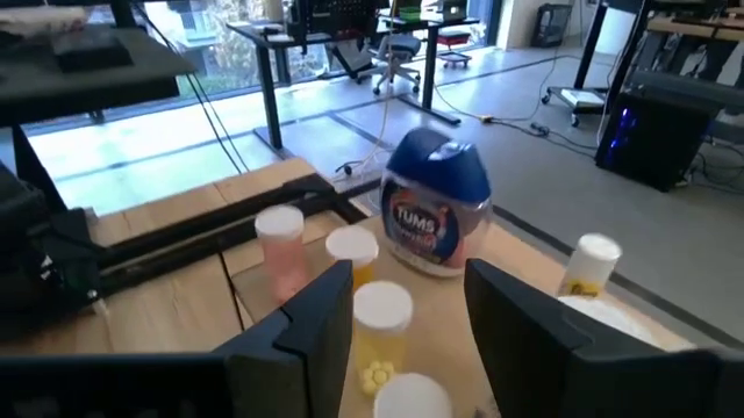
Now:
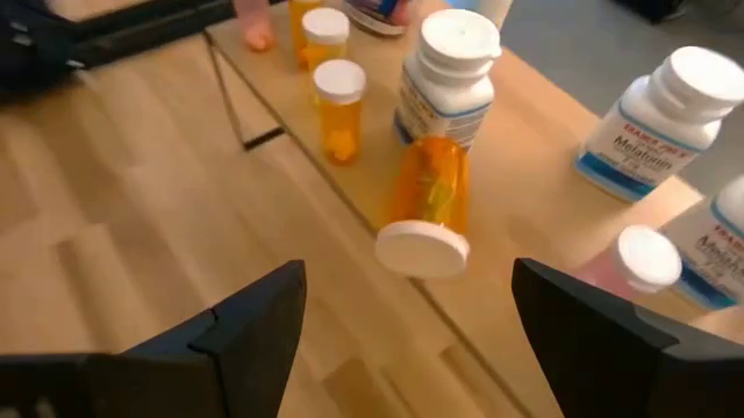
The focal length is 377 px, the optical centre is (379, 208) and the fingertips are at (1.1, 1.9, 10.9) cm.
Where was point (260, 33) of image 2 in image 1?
[293, 288]
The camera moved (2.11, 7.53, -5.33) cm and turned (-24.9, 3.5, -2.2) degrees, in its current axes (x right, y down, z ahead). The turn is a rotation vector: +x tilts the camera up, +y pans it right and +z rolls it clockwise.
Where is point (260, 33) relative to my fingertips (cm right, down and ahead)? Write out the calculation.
Match in image 1: (293, 288)
Lens distortion: small
Corrected for the turn = (293, 288) rotated by (24.9, -3.5, 2.2) degrees = (268, 118)
Parallax in y = 118 − 33 = 85 px
Pixels from centre = 118 − 208 = -90 px
Depth = (focal length × move down − pixels from centre × move ahead) ÷ parallax = (377 × 7.53 − (-90) × (-5.33)) ÷ 85 = (2838.81 − 479.7) ÷ 85 = 2359.11 ÷ 85 = 27.8 cm
Right of the camera ≈ -8.8 cm
Down from the camera ≈ -13.1 cm
Offset = (right, down, depth) − fingertips = (-8.8, -13.1, 27.8) − (1.1, 1.9, 10.9) = (-9.9, -15.0, 16.9) cm
Between the fingers? no
